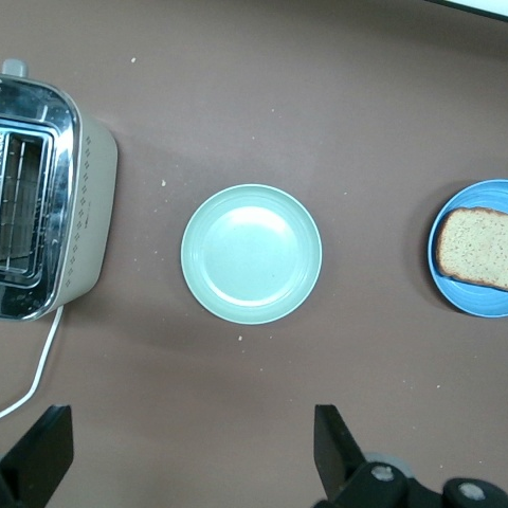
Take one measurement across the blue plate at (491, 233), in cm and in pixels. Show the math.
Physical size ≈ 19.9 cm
Edges: (491, 180), (491, 316)
Apparent size = 316 - 180 = 136 px
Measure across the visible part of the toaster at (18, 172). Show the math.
Physical size ≈ 24.5 cm
Edges: (4, 319), (28, 78)
Apparent size = √((28 - 4)² + (319 - 78)²) = 242 px
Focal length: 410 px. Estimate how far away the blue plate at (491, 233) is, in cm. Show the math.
Depth = focal length × physical size / apparent size = 410 × 19.9 / 136 = 60.0 cm
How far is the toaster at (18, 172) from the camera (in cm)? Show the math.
Depth = focal length × physical size / apparent size = 410 × 24.5 / 242 = 41.5 cm
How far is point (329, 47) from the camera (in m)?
0.580
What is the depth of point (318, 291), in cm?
60.7
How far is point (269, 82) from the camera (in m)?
0.583
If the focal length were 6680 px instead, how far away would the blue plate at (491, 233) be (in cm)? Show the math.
Depth = focal length × physical size / apparent size = 6680 × 19.9 / 136 = 977.4 cm
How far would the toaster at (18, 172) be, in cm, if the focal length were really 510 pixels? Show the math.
Depth = focal length × physical size / apparent size = 510 × 24.5 / 242 = 51.6 cm
